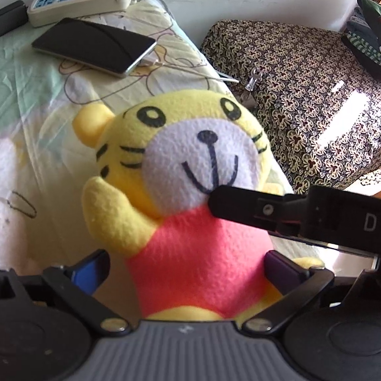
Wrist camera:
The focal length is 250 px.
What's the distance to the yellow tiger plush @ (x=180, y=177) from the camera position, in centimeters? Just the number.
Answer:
13.2
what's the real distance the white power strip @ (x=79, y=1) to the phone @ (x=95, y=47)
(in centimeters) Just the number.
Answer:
11.9
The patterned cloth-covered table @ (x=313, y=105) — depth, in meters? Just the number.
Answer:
0.459
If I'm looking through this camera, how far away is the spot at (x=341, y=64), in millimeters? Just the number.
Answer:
559
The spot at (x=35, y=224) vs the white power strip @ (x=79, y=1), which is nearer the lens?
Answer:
spot at (x=35, y=224)
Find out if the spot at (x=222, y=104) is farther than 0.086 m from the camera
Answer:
yes
